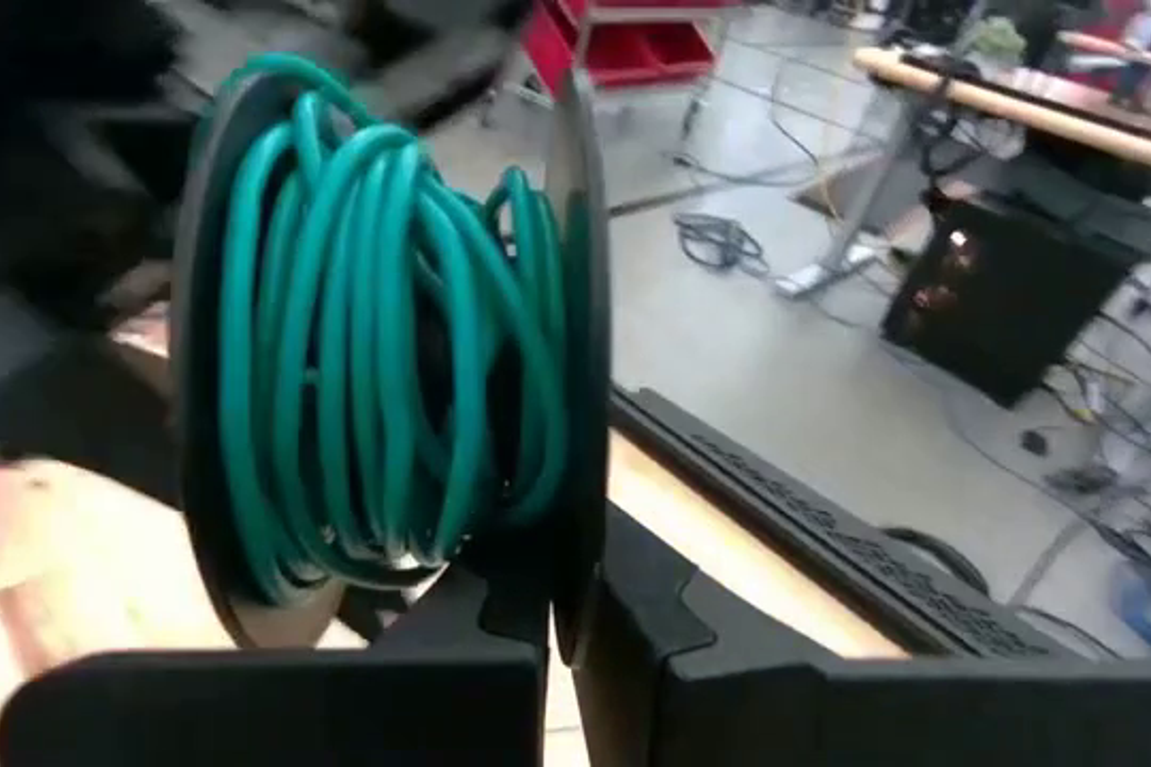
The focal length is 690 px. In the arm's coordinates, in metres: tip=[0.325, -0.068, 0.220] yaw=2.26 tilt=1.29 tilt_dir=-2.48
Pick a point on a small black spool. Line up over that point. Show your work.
Small black spool: at (256, 103)
Spot straight below the gripper: (555, 504)
Offset right in the picture: about -0.049 m
Offset up in the picture: about 0.024 m
Picture right, in the arm's axes = (cos(yaw), sin(yaw)) = (cos(2.26), sin(2.26)) = (-0.636, 0.772)
Picture up, in the arm's axes = (-sin(yaw), cos(yaw)) = (-0.772, -0.636)
Move = offset right * picture right + offset up * picture up = -0.049 * (-0.636, 0.772) + 0.024 * (-0.772, -0.636) = (0.013, -0.053) m
New position = tip + move = (0.325, -0.068) + (0.013, -0.053) = (0.338, -0.121) m
Distance to move = sqrt(0.013^2 + (-0.053)^2) = 0.055 m
Lined up to begin with (within 0.02 m)? 0.055 >= 0.02, so no
